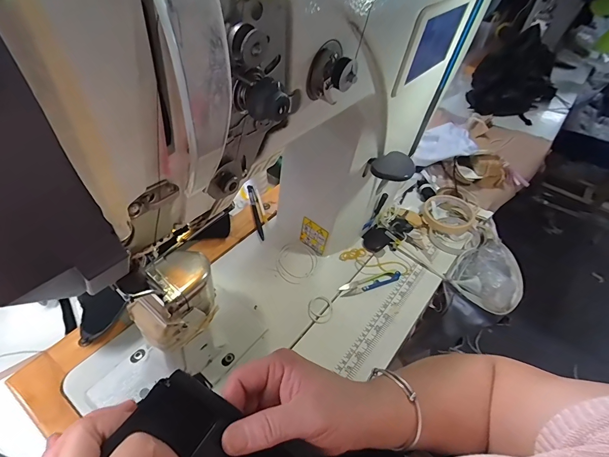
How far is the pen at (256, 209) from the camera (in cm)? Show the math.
Opposite edges: (251, 185), (263, 240)
Real size across the line of sight ≈ 10.2 cm
Size in the image = √((263 - 251)² + (240 - 185)²) = 56 px
Focal length ≈ 340 px
Distance = focal length · real size / size in the image = 340 · 10.2 / 56 = 61.9 cm
